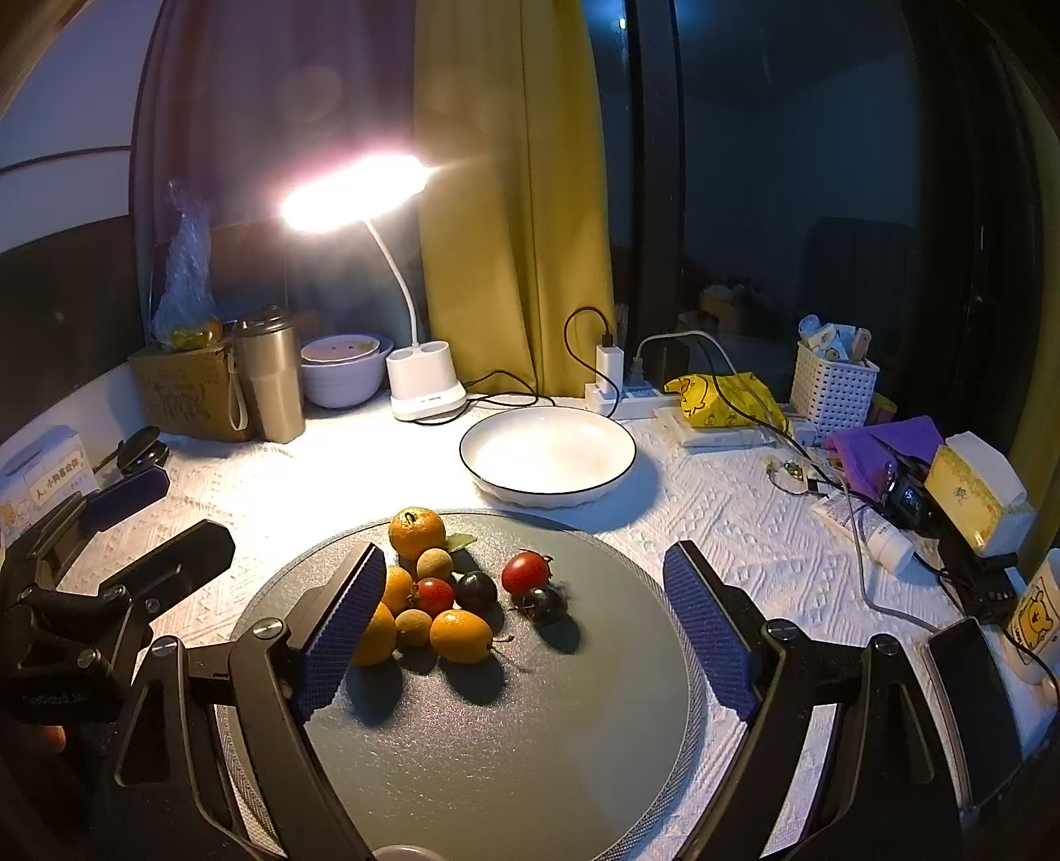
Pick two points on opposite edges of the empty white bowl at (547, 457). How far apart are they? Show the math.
Real size ≈ 17.4 cm
Opposite edges: (461, 460), (637, 454)
Size in pixels = √((637 − 461)² + (460 − 454)²) = 176 px
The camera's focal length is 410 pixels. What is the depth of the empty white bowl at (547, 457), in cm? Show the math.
Depth = focal length × real size / size in pixels = 410 × 17.4 / 176 = 40.5 cm
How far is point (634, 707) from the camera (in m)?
0.187
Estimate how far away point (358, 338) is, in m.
0.590
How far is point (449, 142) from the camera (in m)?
0.402
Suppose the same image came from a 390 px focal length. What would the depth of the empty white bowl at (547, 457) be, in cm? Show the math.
Depth = focal length × real size / size in pixels = 390 × 17.4 / 176 = 38.6 cm
